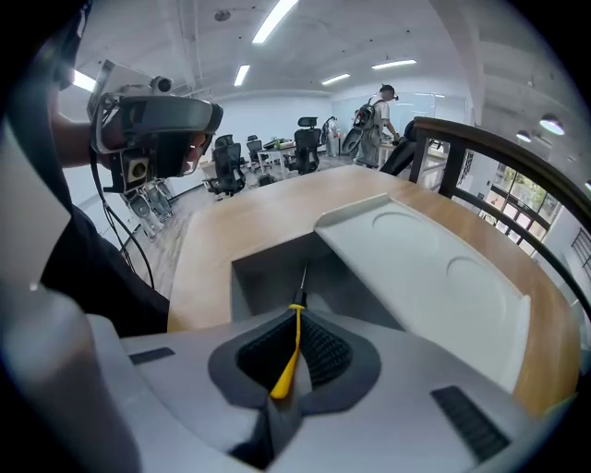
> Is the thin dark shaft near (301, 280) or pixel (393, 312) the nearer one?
pixel (393, 312)
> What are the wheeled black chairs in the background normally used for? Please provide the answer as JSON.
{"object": "office chair", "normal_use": "sitting at a desk"}
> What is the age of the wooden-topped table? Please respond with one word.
Unknown
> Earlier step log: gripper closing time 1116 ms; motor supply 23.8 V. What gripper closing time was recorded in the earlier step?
1116 ms
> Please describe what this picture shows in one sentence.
A wide-angle view from a gripper shows its jaws around a tool with a yellow and black handle, above a wooden table in a bright office where a person stands in the background.
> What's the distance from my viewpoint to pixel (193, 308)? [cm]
17.5
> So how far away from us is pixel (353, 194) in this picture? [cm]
39.4
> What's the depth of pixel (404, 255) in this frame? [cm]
12.0
